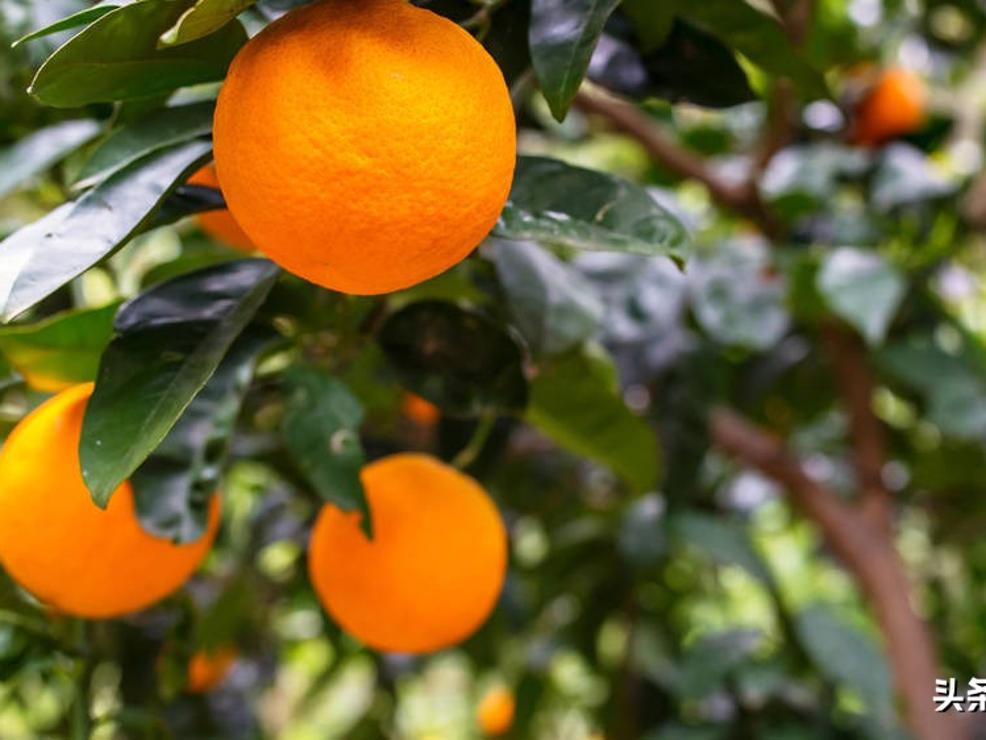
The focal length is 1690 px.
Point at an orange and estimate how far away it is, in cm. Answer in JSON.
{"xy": [366, 144], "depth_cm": 42.2}
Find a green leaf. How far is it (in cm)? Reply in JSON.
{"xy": [163, 365], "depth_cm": 47.5}
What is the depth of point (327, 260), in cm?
43.4
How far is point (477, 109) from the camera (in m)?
0.43
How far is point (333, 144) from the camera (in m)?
0.42
